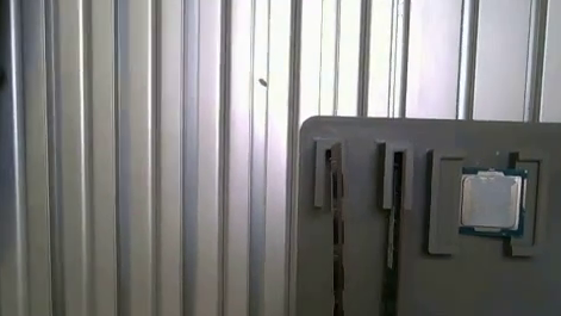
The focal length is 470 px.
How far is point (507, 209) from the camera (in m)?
0.256
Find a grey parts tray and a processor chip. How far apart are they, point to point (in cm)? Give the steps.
Grey parts tray: at (484, 301), depth ≈ 27.1 cm
Processor chip: at (491, 211), depth ≈ 25.8 cm
Difference in the image plane ≈ 5.2 cm
Depth difference = 27.1 - 25.8 = 1.3 cm
Total distance = sqrt(difference in the image plane^2 + depth difference^2) = sqrt(5.2^2 + 1.3^2) = 5.4 cm
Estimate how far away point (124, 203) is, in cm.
27.4
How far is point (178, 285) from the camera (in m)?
0.279
